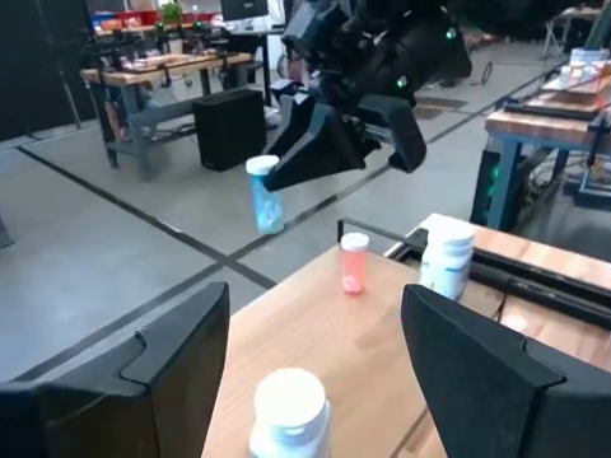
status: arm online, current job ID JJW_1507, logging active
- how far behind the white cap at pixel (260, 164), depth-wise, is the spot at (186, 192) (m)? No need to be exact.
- approx. 2.7m
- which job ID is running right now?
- The current job ID is JJW_1507.
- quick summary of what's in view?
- A black robot gripper holds up a blue bottle near a wooden tabletop with other bottles on it, with workbenches in the background.
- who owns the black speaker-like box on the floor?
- Can't tell from the photo.
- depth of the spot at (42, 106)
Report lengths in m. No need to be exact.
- approx. 4.1m
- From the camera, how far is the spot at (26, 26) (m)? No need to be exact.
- approx. 3.8m
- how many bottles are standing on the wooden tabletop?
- Three bottles.
